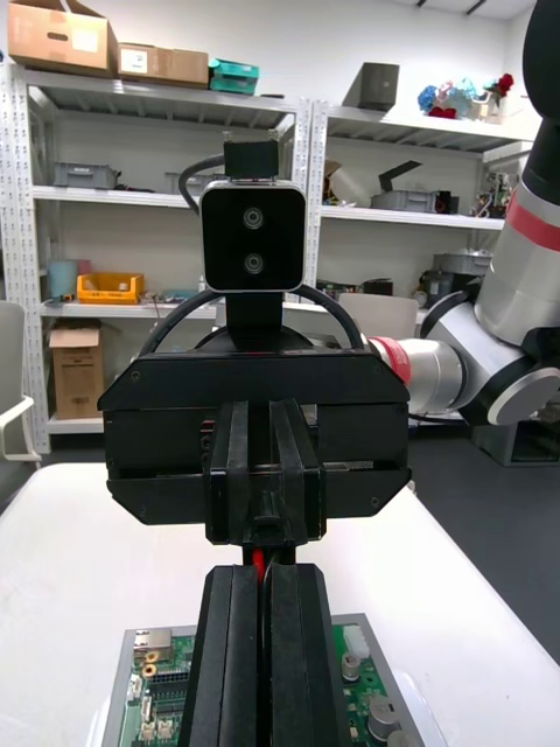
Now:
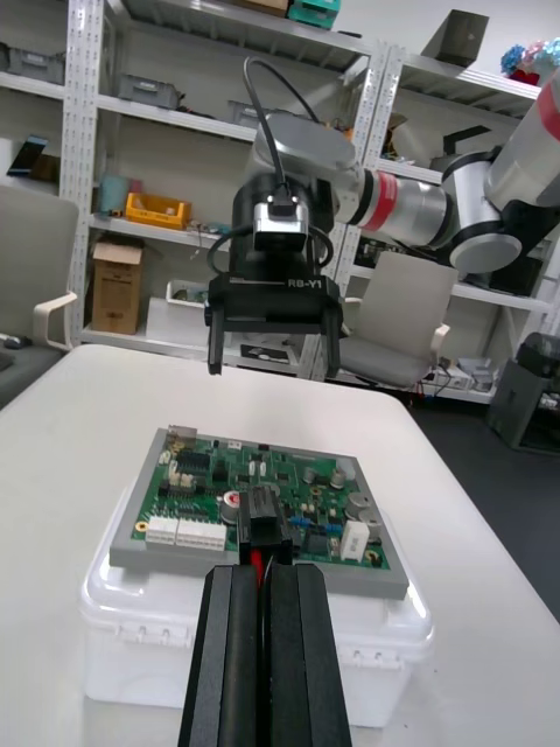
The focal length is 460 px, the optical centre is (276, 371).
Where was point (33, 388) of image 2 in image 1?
out of view
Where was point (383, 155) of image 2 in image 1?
[324, 202]
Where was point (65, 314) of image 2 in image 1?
[24, 422]
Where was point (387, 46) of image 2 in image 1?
[310, 102]
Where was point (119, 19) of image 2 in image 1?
[45, 111]
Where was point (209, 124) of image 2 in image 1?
[150, 198]
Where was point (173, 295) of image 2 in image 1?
hidden
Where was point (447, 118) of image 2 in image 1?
[379, 158]
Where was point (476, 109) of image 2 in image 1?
[403, 145]
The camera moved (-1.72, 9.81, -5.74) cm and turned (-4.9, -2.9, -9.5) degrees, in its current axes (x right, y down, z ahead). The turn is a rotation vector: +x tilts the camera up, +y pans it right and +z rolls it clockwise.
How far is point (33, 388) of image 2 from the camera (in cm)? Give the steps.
Same point in image 1: out of view, so can't triangulate
Depth ~ 78.0 cm
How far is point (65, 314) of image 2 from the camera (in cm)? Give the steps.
Same point in image 1: (24, 422)
Lens distortion: small
With the camera's turn undone = (24, 422) rotated by (4.9, 2.9, 9.5) degrees = (52, 343)
Shift in y = 343 - 314 = 29 px
Pixels from centre = 343 - 371 = -28 px
Depth = (focal length * move down - pixels from centre * move ahead) / shift = (460 * 9.81 - (-28) * (-5.74)) / 29 = (4512.6 - 160.72) / 29 = 4351.88 / 29 = 150.1 cm
